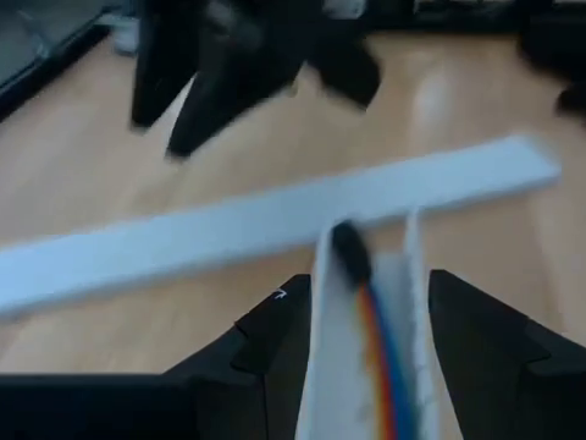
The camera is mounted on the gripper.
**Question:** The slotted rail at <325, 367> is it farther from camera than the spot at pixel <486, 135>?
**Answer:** no

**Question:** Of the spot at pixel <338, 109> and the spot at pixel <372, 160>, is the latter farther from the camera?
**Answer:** no

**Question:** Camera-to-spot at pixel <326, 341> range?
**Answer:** 21.2 cm, roughly.

